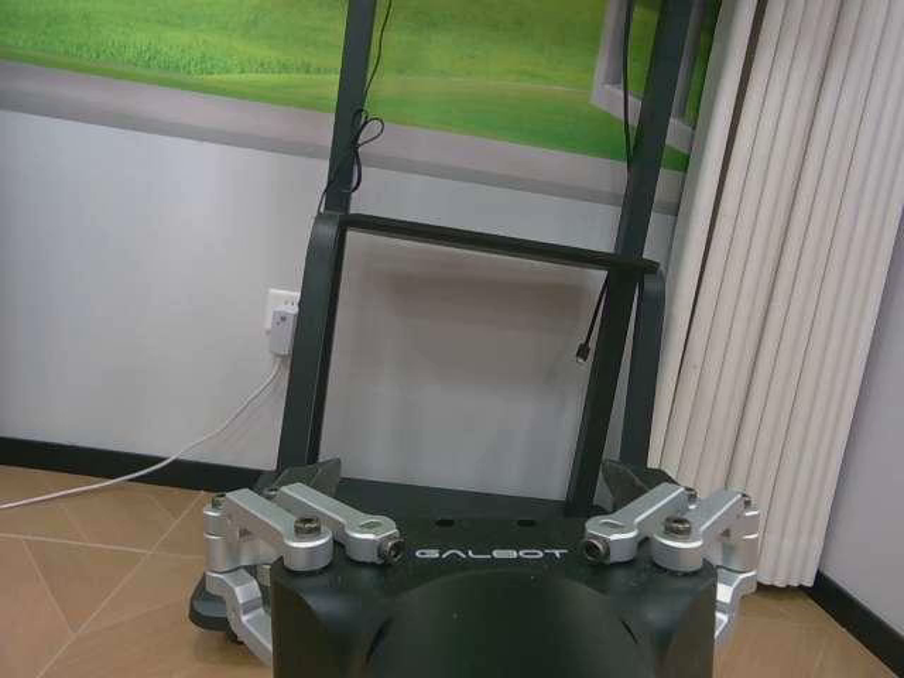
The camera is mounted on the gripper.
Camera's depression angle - 11°
